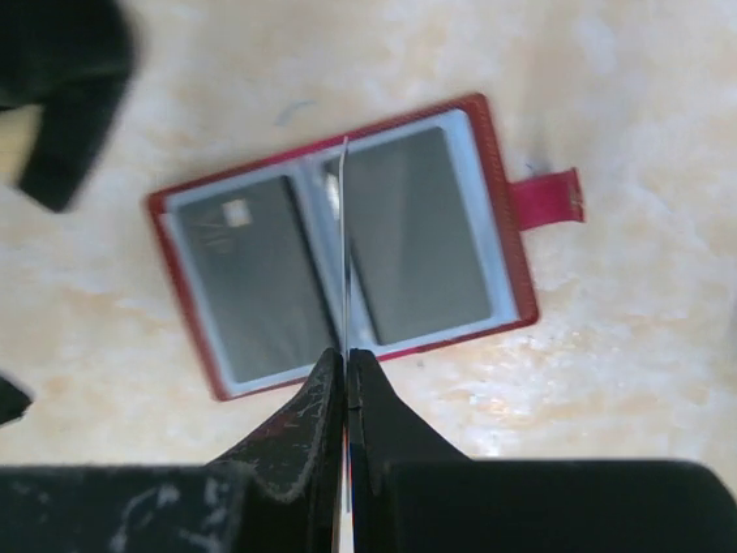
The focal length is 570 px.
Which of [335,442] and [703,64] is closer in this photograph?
[335,442]

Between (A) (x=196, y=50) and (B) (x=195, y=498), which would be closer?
(B) (x=195, y=498)

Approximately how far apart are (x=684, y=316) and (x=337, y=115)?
0.590 ft

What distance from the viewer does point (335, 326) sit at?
257 millimetres

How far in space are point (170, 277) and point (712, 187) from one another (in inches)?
9.61

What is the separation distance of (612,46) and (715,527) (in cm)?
24.7

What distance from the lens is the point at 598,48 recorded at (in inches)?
9.32

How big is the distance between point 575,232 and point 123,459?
0.248 m

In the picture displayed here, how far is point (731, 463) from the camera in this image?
26.4cm

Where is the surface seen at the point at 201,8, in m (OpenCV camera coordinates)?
(-0.073, -0.117, 0.244)

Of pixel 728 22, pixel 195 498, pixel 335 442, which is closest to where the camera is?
pixel 195 498

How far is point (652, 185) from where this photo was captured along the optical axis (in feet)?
0.803

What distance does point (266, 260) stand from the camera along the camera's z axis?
252mm

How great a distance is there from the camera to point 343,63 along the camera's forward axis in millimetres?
245

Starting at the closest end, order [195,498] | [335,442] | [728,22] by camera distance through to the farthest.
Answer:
[195,498] → [335,442] → [728,22]

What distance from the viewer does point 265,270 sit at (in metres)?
0.253

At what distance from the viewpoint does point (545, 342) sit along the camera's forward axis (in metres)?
0.260

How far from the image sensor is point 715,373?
258 mm

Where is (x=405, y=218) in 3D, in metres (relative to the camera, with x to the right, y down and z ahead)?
(0.016, -0.025, 0.244)

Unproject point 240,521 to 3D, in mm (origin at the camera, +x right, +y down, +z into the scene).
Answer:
(-7, 14, 32)

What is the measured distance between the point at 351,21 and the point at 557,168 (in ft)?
0.359

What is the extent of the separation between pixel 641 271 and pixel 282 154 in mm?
168

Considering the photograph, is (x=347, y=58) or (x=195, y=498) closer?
(x=195, y=498)
